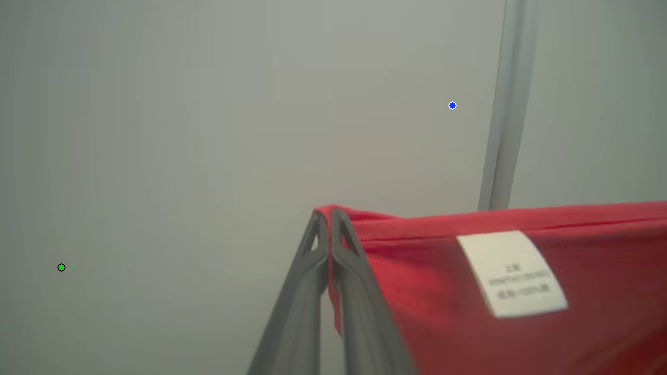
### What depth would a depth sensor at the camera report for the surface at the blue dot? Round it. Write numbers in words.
sixteen inches

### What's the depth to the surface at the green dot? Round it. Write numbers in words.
fourteen inches

